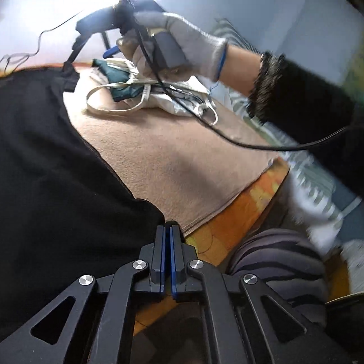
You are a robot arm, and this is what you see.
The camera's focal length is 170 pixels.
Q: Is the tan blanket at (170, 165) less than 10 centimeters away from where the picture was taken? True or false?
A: false
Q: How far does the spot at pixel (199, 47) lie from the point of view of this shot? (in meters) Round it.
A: 0.13 meters
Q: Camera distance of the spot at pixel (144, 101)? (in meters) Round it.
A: 0.23 meters
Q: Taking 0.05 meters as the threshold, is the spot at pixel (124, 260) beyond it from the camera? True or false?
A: true
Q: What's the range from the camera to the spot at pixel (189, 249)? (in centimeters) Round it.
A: 9 centimeters
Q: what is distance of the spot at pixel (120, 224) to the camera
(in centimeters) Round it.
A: 12 centimeters
